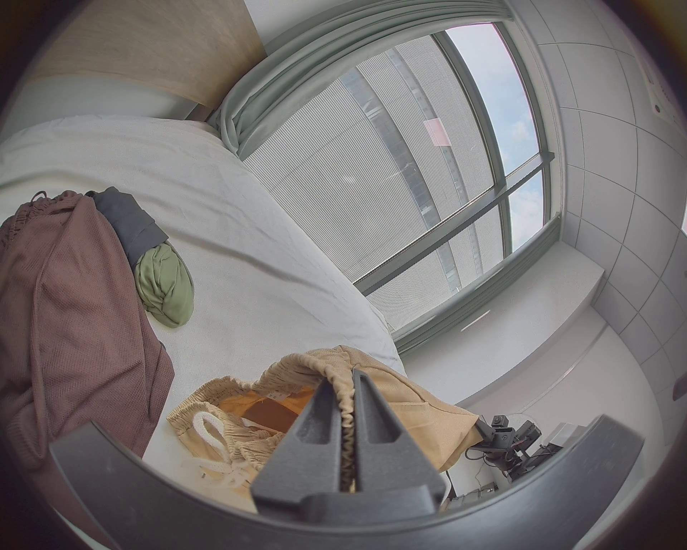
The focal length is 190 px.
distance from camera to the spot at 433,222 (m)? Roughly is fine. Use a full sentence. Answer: The distance from the camera to the spot at 433,222 is 1.5 m.
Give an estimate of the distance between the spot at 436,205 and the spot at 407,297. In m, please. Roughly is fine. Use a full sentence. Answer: The segment joining the spot at 436,205 and the spot at 407,297 has a length of 0.9 m.
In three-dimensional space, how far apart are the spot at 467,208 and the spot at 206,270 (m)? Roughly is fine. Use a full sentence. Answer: The distance separating the spot at 467,208 and the spot at 206,270 is roughly 1.8 m.
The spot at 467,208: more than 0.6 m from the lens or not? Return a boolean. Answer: True
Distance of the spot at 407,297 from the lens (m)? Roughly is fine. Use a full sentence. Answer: The distance between the lens and the spot at 407,297 is 1.7 m.
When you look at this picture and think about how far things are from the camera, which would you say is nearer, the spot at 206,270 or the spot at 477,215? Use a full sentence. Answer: In the depth comparison of the spot at 206,270 and the spot at 477,215, the closer one is the spot at 206,270.
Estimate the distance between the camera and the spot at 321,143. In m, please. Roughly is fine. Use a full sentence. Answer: In this image, the depth of the spot at 321,143 is roughly 1.0 m.
